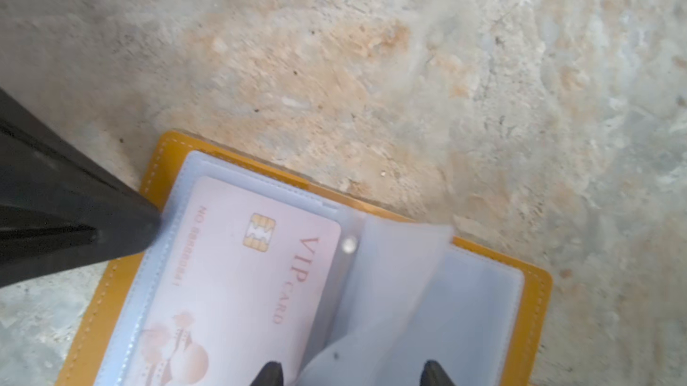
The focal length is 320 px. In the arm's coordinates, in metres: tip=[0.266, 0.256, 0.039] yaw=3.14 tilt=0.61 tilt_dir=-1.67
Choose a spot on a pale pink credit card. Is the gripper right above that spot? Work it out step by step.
Pale pink credit card: pixel (242, 301)
Going straight down, the gripper lands at: (338, 350)
Error right in the picture: about -0.034 m
Error up in the picture: about 0.020 m
Picture right, in the arm's axes = (cos(yaw), sin(yaw)) = (cos(3.14), sin(3.14)) = (-1.000, 0.002)
Picture up, in the arm's axes = (-sin(yaw), cos(yaw)) = (-0.002, -1.000)
Move = error right * picture right + error up * picture up = -0.034 * (-1.000, 0.002) + 0.020 * (-0.002, -1.000) = (0.034, -0.020) m
Target = tip + move = (0.266, 0.256) + (0.034, -0.020) = (0.300, 0.236) m
Distance to move = sqrt(0.034^2 + (-0.020)^2) = 0.039 m
Lined up (within 0.02 m)? 0.039 >= 0.02, so no
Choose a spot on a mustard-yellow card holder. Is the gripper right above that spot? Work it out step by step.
Mustard-yellow card holder: pixel (539, 301)
Going straight down, the gripper lands at: (338, 350)
Error right in the picture: about 0.083 m
Error up in the picture: about 0.016 m
Picture right, in the arm's axes = (cos(yaw), sin(yaw)) = (cos(3.14), sin(3.14)) = (-1.000, 0.002)
Picture up, in the arm's axes = (-sin(yaw), cos(yaw)) = (-0.002, -1.000)
Move = error right * picture right + error up * picture up = 0.083 * (-1.000, 0.002) + 0.016 * (-0.002, -1.000) = (-0.083, -0.016) m
Target = tip + move = (0.266, 0.256) + (-0.083, -0.016) = (0.183, 0.240) m
Distance to move = sqrt((-0.083)^2 + (-0.016)^2) = 0.085 m
Lined up (within 0.02 m)? 0.085 >= 0.02, so no
